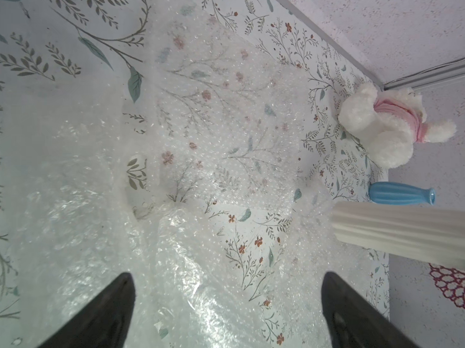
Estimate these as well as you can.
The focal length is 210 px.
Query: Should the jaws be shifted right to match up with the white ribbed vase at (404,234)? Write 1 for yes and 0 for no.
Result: 1
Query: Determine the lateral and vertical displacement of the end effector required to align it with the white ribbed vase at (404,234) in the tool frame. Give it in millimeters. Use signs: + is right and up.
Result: (210, -102)
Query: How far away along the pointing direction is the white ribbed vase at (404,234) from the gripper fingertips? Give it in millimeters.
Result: 131
